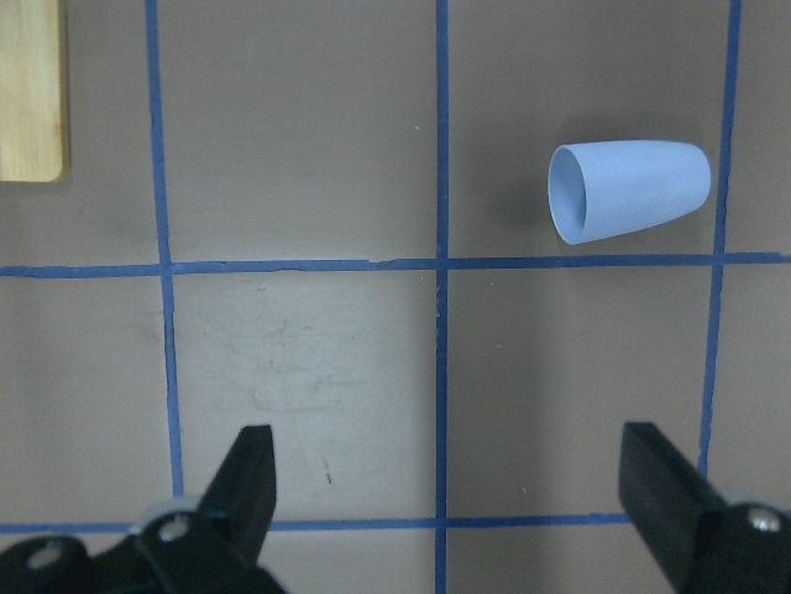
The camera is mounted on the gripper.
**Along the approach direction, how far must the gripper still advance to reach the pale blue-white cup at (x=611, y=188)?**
I'd say 287 mm.

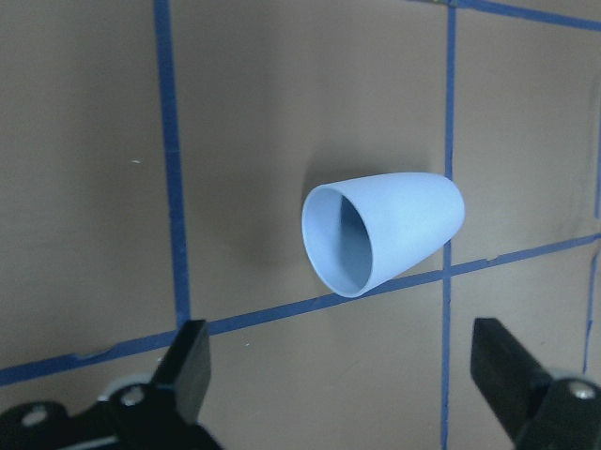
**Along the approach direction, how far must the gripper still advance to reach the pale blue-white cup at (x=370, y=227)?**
I'd say 117 mm.

